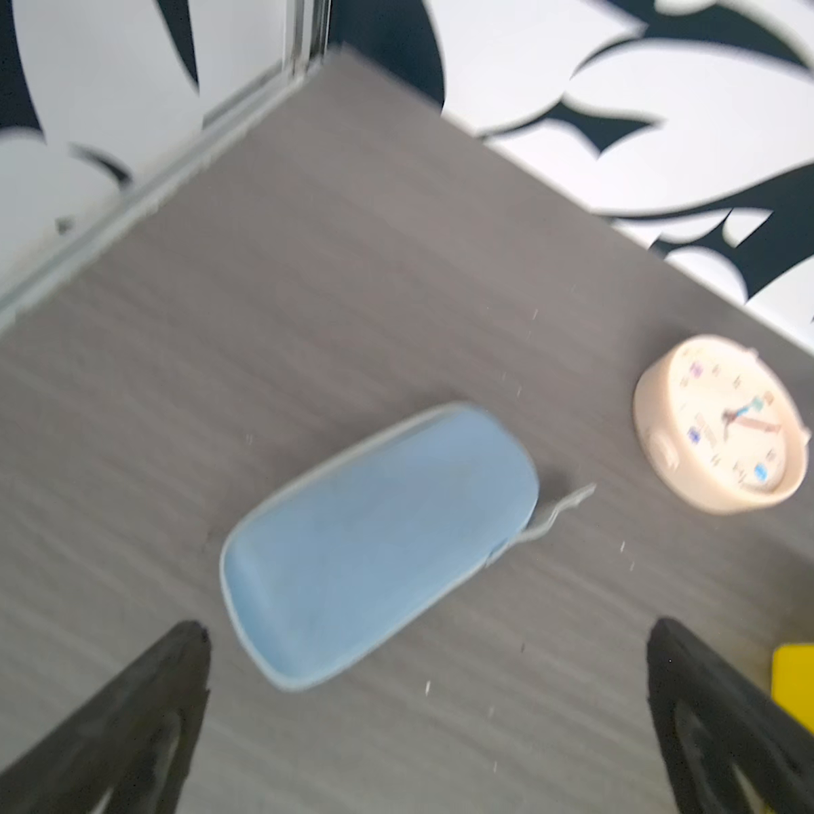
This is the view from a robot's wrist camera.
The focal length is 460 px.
Q1. Along the line the hand is pointing, how far ahead of the fingertips does the blue oblong case at pixel [374, 543] lie?
A1. 10.6 cm.

Q2. How big is the sideways gap from the hand to the blue oblong case at pixel [374, 543], and which way?
A2. 1.7 cm to the left.

Q3. The round pink clock at pixel [722, 423], relative to the gripper: left side or right side?
A3. Right.

Q4. How far forward, along the gripper's axis, is the round pink clock at pixel [722, 423] from the tips of the jaws?
A4. 23.0 cm.

